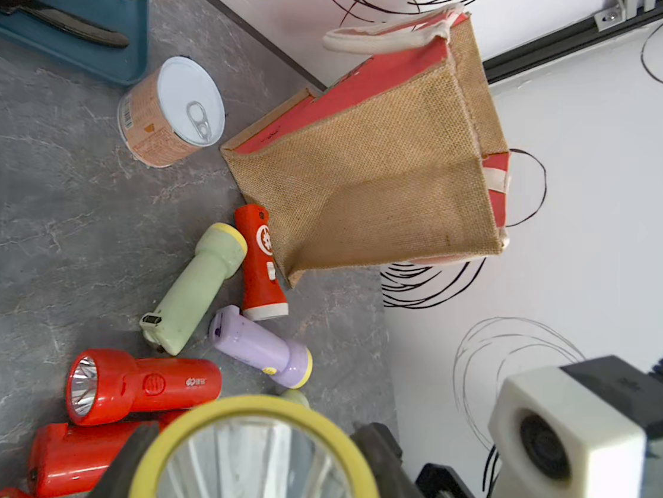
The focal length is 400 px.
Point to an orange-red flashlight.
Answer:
(263,260)

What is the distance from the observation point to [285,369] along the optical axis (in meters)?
0.419

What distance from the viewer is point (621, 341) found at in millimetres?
634

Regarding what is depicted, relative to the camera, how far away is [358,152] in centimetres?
40.7

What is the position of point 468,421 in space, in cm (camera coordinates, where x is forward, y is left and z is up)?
(71.5, -20.7, -25.3)

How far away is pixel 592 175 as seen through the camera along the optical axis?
0.670m

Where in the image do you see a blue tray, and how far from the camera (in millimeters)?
[136,13], 343 millimeters

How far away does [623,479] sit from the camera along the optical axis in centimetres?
13.4

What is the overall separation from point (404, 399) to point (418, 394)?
0.027 m

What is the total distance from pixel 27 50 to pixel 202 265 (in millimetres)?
213

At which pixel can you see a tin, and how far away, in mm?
(173,112), 300 mm

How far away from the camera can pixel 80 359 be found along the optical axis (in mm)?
254

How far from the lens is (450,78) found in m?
0.337

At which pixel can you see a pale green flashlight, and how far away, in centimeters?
(199,284), 33.5 centimeters

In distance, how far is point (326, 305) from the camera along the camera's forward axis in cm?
57.6

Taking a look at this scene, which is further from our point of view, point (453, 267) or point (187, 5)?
point (453, 267)

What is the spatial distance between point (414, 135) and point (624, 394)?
275mm

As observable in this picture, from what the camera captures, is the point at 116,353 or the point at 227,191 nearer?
the point at 116,353

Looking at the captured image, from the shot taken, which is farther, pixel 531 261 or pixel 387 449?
pixel 531 261

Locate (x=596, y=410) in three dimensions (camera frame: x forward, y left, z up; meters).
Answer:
(0.140, -0.076, -0.044)

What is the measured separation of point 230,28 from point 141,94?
0.231 meters
